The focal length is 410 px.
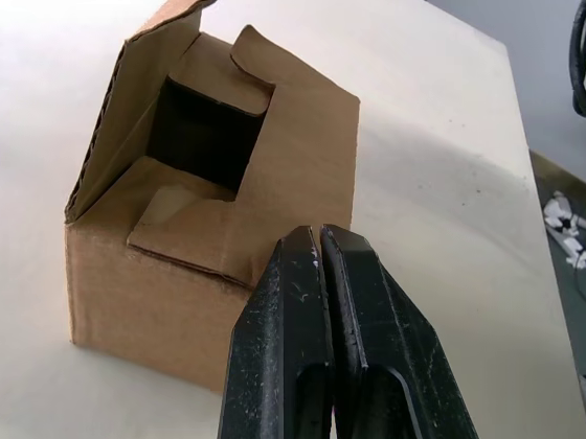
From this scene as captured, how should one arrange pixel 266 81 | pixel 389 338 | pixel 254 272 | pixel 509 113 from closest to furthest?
pixel 389 338
pixel 254 272
pixel 266 81
pixel 509 113

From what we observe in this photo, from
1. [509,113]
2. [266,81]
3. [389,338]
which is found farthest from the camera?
[509,113]

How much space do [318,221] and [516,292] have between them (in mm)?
168

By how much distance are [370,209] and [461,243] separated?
5.9 centimetres

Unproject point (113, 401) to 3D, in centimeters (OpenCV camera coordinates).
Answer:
(-5.2, 5.3, 11.8)

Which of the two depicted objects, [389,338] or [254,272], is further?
[254,272]

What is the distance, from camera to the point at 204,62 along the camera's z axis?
0.451 ft

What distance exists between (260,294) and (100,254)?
0.142 ft

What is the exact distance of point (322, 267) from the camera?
78 mm

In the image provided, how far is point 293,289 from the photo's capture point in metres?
0.07

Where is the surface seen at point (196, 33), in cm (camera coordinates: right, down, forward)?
(-3.4, -6.6, 14.3)

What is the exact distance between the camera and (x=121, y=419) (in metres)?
0.12

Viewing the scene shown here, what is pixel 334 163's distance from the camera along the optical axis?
13.1cm

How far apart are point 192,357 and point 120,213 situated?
48 mm

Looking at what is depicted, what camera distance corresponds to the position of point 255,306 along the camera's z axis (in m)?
0.07

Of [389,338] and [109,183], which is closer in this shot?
[389,338]

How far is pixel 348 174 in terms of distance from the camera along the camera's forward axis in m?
0.13

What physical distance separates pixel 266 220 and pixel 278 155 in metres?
0.03

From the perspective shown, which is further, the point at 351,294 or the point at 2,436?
the point at 2,436

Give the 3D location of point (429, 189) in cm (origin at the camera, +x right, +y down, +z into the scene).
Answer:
(8.5, -1.9, 26.1)

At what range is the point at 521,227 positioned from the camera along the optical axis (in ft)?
0.90

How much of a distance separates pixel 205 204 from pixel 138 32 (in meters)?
0.04

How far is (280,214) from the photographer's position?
4.21 inches
